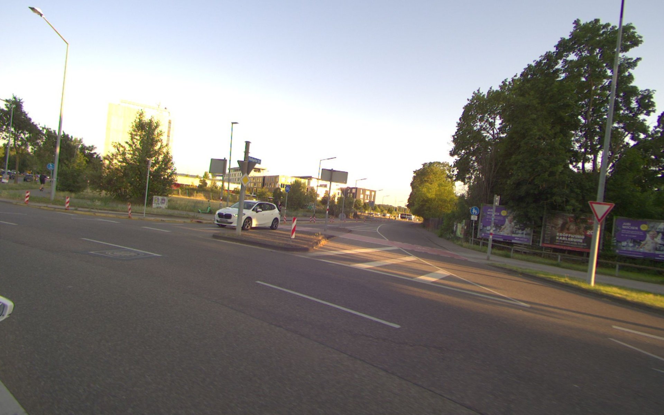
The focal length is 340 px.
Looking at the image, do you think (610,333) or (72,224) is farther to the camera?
(72,224)

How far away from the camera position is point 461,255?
20.1 m

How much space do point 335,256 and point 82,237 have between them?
753cm

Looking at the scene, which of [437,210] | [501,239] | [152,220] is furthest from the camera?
[437,210]

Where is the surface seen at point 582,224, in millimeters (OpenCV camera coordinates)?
(18001, 567, 24694)

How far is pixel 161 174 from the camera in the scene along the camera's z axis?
96.0ft

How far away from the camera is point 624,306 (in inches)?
379

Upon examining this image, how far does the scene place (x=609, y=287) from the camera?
1277 centimetres

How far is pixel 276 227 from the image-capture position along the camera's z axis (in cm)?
2042

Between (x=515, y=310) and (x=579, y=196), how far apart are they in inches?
823

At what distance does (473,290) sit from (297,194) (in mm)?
53283

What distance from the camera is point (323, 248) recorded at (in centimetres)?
1389

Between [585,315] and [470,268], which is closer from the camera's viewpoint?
[585,315]

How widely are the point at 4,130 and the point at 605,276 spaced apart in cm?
6302

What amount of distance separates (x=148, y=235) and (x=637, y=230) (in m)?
29.7

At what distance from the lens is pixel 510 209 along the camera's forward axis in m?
26.4

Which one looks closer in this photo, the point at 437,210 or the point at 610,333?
the point at 610,333

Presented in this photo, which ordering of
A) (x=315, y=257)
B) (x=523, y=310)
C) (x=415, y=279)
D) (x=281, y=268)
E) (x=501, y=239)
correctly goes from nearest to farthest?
(x=523, y=310) → (x=281, y=268) → (x=415, y=279) → (x=315, y=257) → (x=501, y=239)

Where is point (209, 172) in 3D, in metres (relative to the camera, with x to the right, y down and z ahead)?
(-9.55, -3.27, 26.28)

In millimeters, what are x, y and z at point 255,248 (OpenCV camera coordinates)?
(-2690, 1038, 11675)

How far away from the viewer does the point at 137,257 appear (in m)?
7.35

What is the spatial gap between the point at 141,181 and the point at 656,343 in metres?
32.1

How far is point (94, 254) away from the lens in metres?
7.18
